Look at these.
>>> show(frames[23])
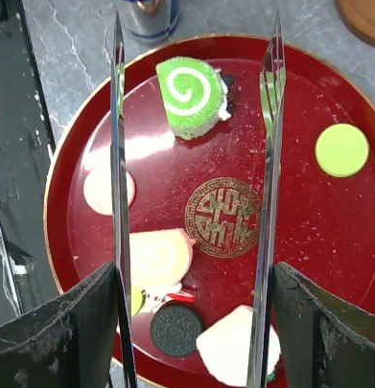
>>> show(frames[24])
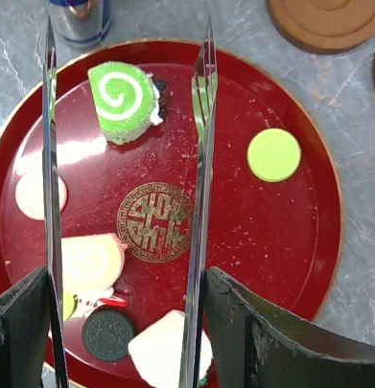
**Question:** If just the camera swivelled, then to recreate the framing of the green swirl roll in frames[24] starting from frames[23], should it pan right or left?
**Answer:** right

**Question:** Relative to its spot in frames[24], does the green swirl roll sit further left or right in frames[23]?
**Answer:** right

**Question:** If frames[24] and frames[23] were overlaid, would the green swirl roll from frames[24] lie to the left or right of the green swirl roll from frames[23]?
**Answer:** left

